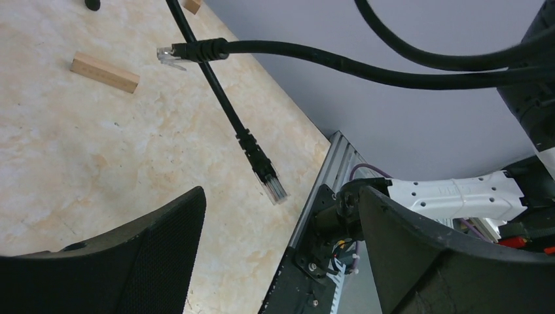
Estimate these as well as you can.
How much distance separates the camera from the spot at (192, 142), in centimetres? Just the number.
42.9
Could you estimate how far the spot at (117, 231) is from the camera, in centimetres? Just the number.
8.6
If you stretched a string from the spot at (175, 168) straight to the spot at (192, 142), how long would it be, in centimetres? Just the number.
5.6
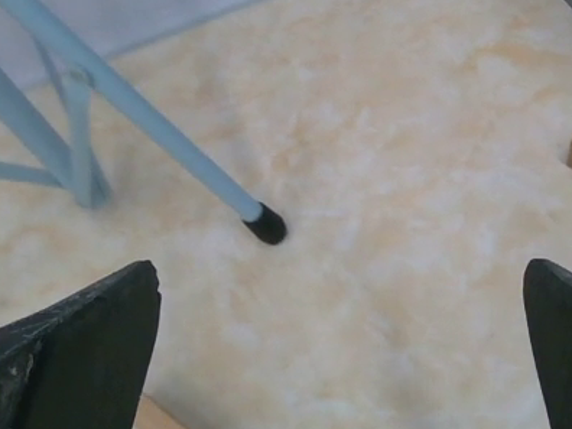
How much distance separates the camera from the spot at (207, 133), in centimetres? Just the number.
46.6
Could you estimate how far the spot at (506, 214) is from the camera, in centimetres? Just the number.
36.2
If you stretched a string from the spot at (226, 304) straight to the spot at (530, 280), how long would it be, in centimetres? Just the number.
26.3
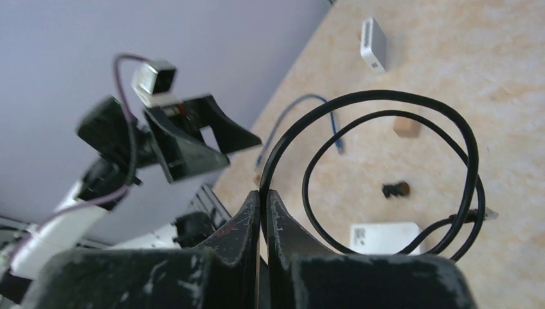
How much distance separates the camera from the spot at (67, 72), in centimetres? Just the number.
62.6
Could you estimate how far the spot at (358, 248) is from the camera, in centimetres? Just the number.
42.0
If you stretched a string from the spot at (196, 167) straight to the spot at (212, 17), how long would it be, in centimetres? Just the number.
55.6
